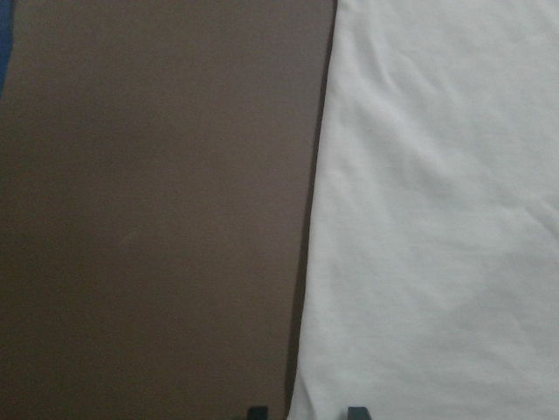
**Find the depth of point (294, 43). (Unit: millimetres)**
186 millimetres

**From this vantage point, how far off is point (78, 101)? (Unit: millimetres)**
173 millimetres

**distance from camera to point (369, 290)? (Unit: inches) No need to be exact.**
7 inches

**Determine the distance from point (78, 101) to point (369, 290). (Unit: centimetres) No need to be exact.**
15 centimetres

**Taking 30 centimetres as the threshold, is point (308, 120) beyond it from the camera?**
no

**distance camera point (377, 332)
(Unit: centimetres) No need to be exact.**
17 centimetres

